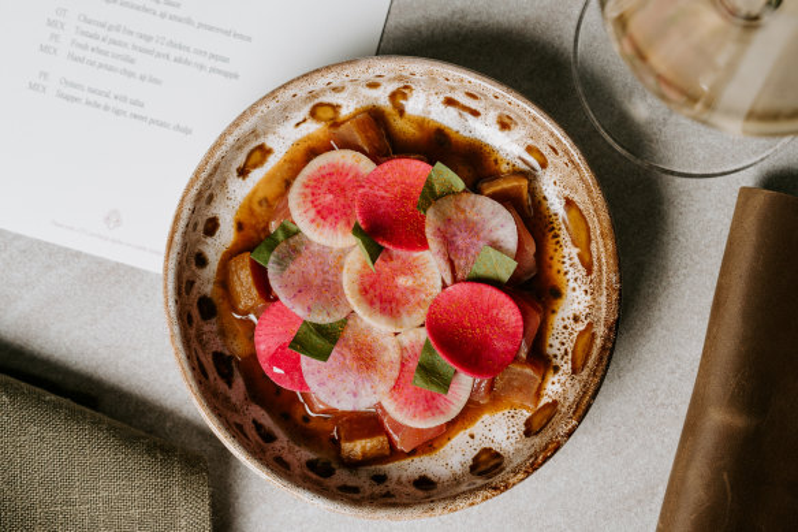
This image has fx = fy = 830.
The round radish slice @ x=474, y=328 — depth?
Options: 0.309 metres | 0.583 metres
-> 0.309 metres
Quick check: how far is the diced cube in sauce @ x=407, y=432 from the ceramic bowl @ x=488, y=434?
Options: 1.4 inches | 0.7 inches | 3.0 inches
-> 1.4 inches
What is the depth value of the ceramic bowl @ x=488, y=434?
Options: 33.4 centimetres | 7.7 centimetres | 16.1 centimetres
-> 33.4 centimetres
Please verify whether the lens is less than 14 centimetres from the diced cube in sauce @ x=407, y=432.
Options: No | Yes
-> No
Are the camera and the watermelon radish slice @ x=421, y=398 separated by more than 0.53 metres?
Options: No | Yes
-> No
